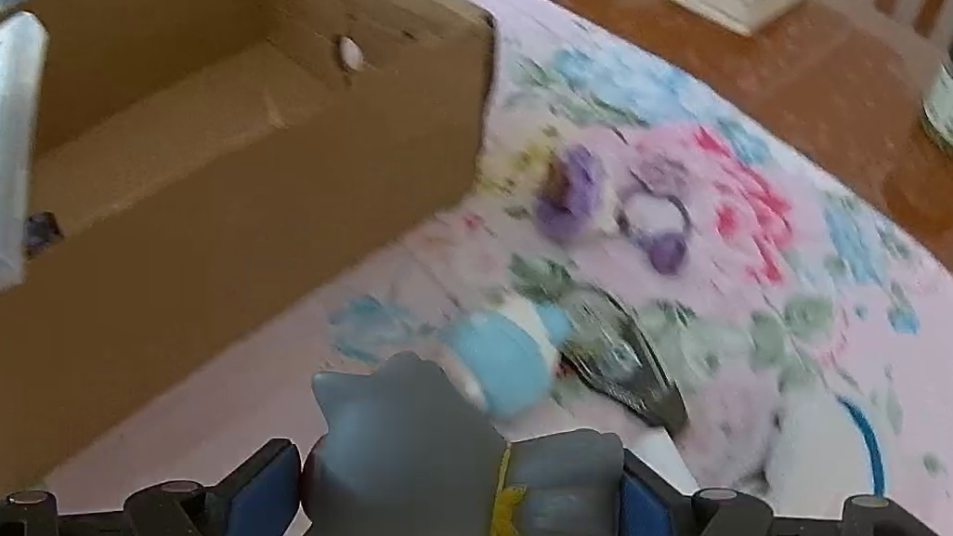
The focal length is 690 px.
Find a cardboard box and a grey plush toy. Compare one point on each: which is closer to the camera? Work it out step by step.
Cardboard box: pixel (214, 164), depth ≈ 22.5 cm
Grey plush toy: pixel (415, 492), depth ≈ 13.4 cm
Depths: 13.4 < 22.5
Closer to the camera: grey plush toy
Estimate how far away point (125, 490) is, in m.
0.259
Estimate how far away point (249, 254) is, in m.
0.270
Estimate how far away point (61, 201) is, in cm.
35.8
